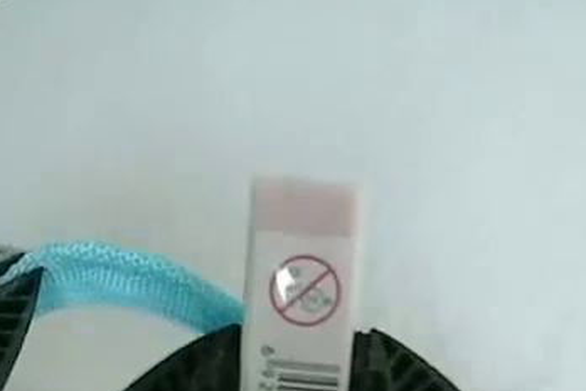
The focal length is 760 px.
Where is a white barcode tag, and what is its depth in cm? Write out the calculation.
Pixel: (303, 223)
Opposite edges: (241, 380), (346, 387)
Span in pixels = √((346 - 241)² + (387 - 380)²) = 105 px
Actual span ≈ 1.8 cm
Distance = focal length × actual span / span in pixels = 760 × 1.8 / 105 = 13.0 cm
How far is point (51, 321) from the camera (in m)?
0.378
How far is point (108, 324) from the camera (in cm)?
37.0
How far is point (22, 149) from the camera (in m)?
0.448
